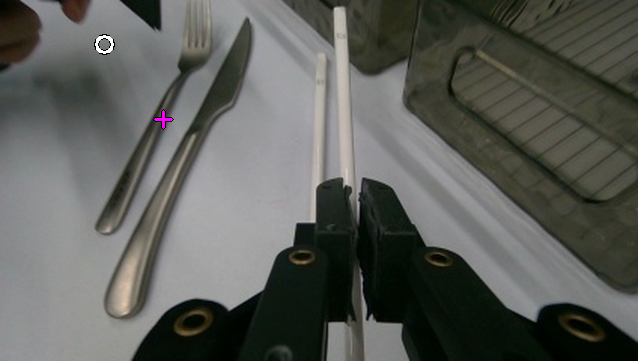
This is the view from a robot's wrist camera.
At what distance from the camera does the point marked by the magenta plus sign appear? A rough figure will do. ~22cm
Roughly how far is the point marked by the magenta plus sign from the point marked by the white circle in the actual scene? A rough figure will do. ~12cm
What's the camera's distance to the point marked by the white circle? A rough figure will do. ~27cm
